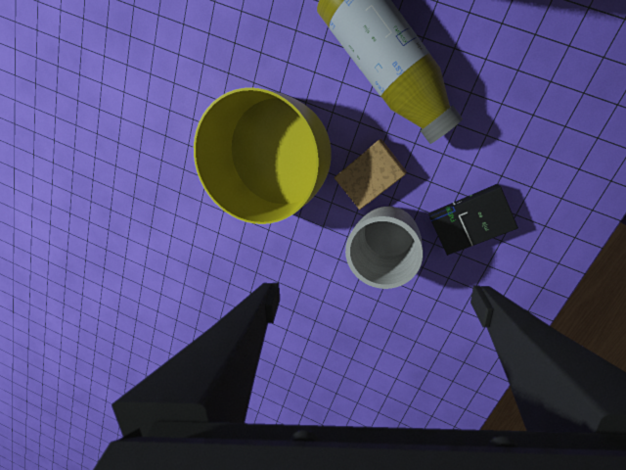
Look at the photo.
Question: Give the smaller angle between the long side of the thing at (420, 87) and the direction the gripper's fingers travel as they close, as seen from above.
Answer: 50 deg.

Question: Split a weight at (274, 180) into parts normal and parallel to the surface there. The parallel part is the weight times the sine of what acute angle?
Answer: 0 deg.

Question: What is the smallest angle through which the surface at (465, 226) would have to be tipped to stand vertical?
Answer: 90 deg.

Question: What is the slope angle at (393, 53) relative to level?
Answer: 6 deg.

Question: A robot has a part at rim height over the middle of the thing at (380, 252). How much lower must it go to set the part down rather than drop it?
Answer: 5.2 cm.

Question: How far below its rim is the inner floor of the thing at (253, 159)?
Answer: 5.5 cm.

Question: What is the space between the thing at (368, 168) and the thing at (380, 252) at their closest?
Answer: 0.7 cm.

